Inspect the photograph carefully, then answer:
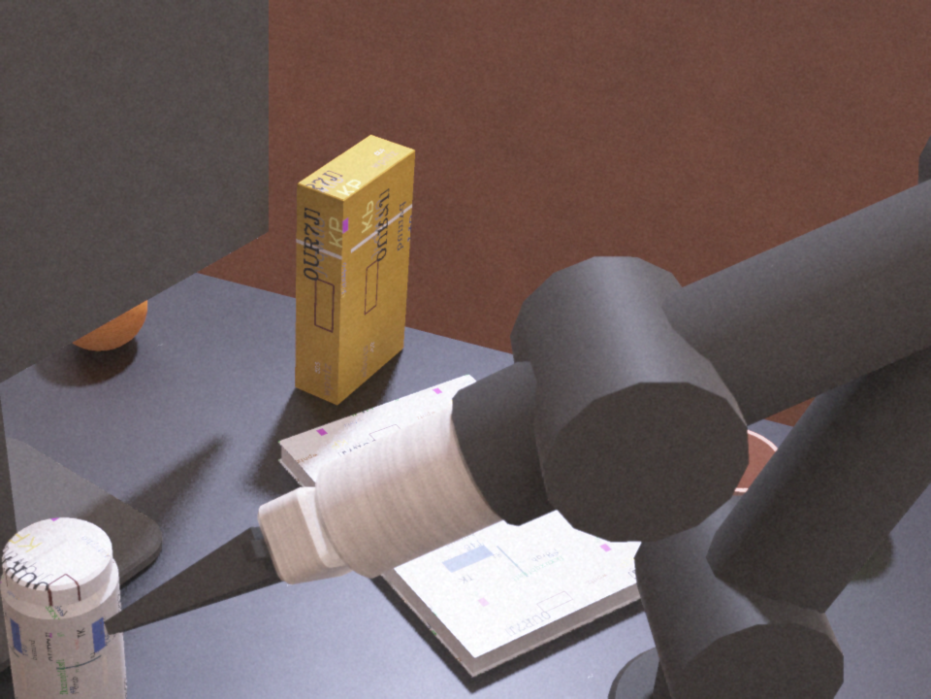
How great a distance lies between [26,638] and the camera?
2.711 ft

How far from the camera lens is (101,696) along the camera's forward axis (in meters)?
0.86

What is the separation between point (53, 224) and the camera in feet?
3.01

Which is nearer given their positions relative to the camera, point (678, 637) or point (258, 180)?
point (678, 637)

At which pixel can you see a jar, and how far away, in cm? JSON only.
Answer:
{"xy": [62, 612], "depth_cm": 81.6}

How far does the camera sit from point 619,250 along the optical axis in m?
1.55

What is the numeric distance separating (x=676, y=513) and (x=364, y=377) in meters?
0.51

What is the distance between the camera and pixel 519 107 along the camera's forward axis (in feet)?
4.92

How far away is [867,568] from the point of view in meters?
1.04

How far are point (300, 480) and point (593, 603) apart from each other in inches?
8.90

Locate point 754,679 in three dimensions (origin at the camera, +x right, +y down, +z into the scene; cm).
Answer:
(14.7, 16.7, 79.3)

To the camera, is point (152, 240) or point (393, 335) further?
point (393, 335)

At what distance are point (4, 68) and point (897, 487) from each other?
0.51 meters

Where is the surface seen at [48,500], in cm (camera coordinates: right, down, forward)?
(-27.2, 9.8, 102.1)

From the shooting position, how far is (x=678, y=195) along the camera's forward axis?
1.49m

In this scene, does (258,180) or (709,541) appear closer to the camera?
(709,541)

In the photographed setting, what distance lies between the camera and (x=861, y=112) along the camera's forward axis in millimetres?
1389

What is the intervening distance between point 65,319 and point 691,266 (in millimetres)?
740
